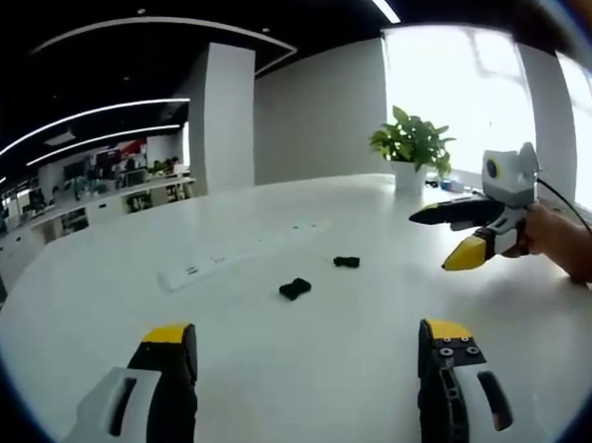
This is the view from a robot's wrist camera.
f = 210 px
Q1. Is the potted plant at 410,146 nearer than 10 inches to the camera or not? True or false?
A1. false

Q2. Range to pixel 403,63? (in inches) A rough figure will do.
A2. 66 inches

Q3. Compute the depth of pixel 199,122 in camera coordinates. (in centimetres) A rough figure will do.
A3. 212 centimetres

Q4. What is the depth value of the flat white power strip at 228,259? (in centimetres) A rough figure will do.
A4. 28 centimetres

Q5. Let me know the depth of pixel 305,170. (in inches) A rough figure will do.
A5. 114 inches

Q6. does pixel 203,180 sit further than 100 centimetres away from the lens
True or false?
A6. true

